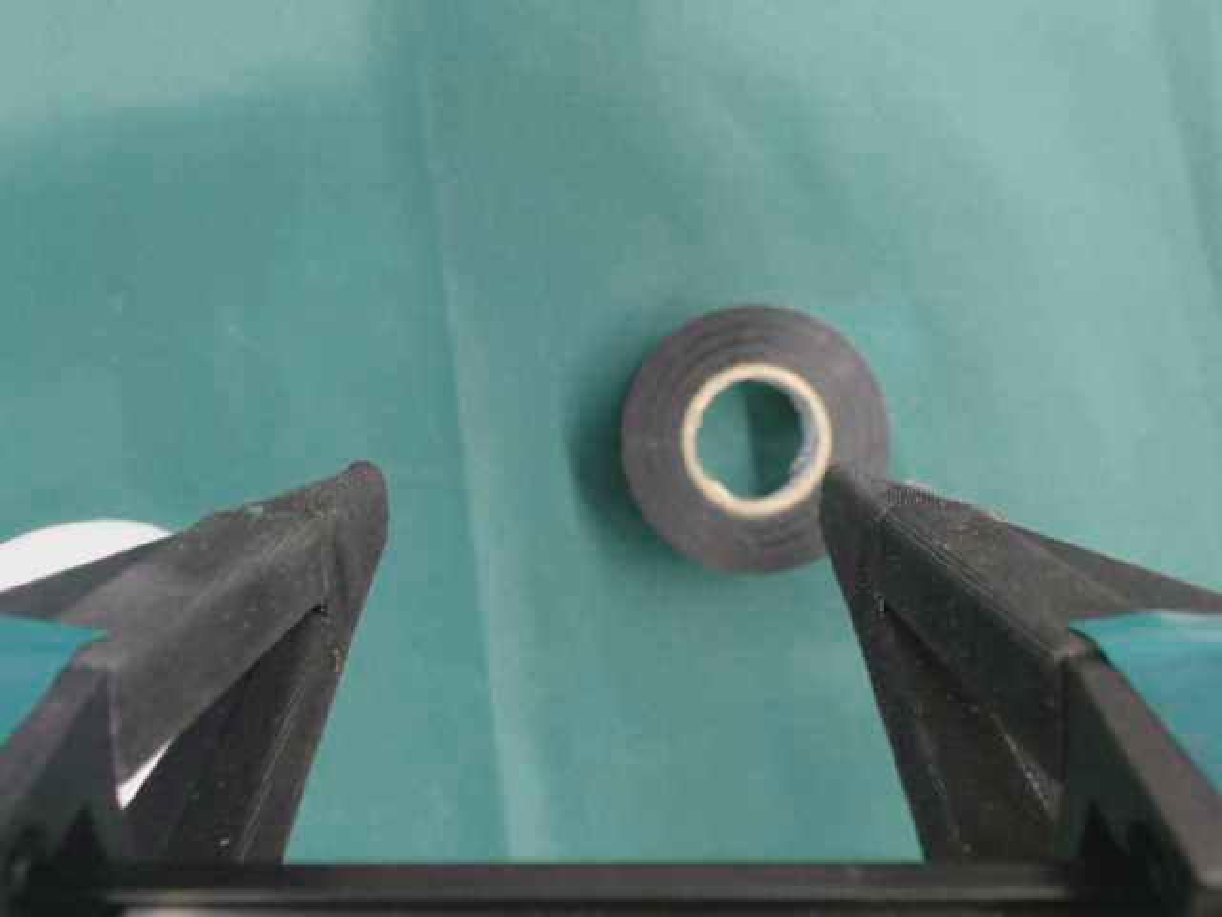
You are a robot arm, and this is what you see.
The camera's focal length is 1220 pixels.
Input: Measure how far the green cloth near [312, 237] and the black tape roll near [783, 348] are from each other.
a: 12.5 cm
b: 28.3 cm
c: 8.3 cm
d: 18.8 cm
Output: a
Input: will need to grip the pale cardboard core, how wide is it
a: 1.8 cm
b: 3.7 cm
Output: b
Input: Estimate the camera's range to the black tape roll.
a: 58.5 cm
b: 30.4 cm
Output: b
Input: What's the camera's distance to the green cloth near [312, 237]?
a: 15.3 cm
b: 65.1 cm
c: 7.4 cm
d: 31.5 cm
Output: d
